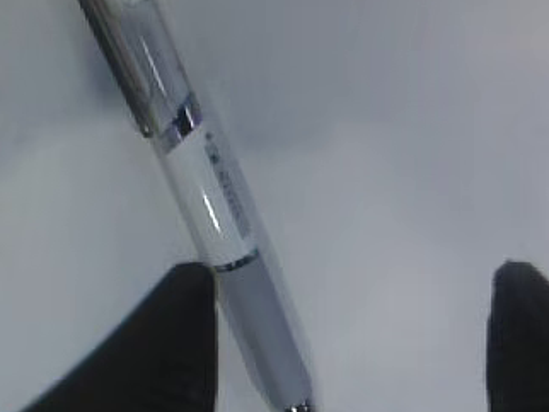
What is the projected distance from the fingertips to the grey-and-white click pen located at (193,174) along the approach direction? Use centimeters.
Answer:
7.5
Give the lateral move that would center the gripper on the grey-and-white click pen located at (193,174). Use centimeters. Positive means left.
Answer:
+3.7
